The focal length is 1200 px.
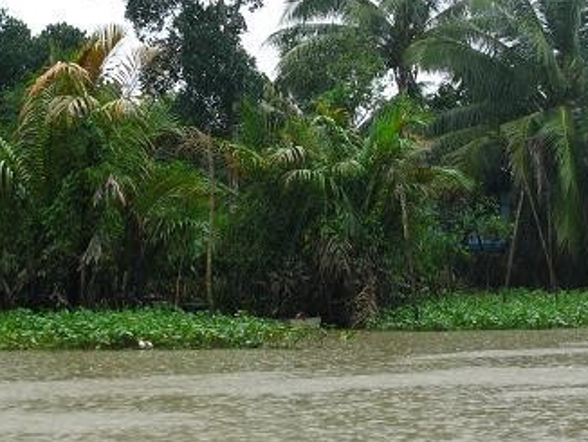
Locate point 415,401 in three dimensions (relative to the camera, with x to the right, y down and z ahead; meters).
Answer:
(0.79, 1.18, 7.99)

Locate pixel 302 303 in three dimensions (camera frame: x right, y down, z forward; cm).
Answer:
(9, 103, 1500)

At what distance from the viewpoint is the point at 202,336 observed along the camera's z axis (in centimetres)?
1172

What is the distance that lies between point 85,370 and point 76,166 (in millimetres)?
4395

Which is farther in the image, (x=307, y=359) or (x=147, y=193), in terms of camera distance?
(x=147, y=193)

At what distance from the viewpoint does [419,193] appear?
1528 cm

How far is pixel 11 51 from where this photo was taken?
70.8 ft

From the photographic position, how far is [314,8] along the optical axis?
936 inches

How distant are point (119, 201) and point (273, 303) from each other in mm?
2824

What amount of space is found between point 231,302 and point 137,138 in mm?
2601

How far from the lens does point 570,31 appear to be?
73.2ft

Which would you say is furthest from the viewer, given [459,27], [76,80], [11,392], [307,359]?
[459,27]

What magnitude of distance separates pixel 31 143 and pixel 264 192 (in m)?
3.05

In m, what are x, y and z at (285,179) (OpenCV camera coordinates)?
(-0.10, -0.50, 14.46)

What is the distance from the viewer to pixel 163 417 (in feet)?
23.1

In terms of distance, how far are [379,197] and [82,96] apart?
405 centimetres

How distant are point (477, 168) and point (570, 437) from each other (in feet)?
49.6

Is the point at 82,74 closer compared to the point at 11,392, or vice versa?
the point at 11,392

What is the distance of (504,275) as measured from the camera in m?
23.1

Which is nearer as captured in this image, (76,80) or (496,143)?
(76,80)

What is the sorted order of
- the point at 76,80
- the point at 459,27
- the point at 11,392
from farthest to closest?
the point at 459,27 → the point at 76,80 → the point at 11,392

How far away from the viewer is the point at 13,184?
1343cm

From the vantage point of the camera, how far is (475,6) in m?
21.8
